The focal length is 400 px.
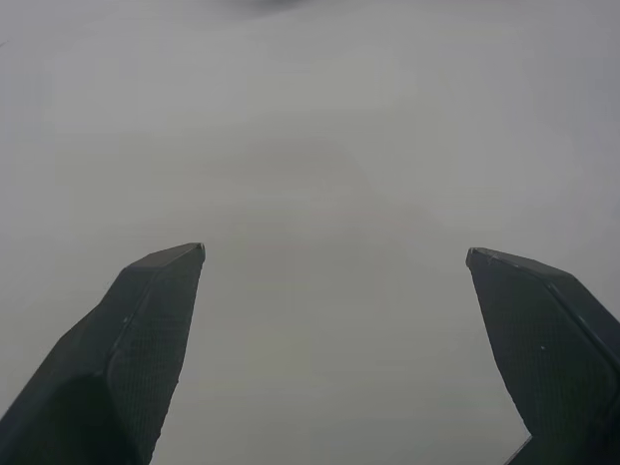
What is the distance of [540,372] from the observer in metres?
0.070

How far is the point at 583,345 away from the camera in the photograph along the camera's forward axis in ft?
0.198

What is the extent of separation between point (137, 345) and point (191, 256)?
0.032 meters

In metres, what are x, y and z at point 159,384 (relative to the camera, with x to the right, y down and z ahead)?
(-0.027, 0.027, 0.070)

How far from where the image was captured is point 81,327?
60mm

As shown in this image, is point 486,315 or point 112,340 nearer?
point 112,340

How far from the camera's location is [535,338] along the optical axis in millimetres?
71

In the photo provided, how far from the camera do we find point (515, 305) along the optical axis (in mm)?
78

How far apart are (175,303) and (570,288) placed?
0.242ft

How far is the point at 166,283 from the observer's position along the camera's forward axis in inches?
2.92

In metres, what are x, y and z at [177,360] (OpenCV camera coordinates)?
(-0.027, 0.026, 0.080)

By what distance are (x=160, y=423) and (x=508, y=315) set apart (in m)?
0.071

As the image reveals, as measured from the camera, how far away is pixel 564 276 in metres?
0.071

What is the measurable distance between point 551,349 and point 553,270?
1.5 cm

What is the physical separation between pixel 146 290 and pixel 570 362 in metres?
0.071

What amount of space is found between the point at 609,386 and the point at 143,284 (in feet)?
0.244

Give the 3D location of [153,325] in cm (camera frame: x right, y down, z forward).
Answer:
(-2.7, 1.6, 6.7)

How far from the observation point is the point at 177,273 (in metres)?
0.081

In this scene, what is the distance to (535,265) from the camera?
0.257 feet
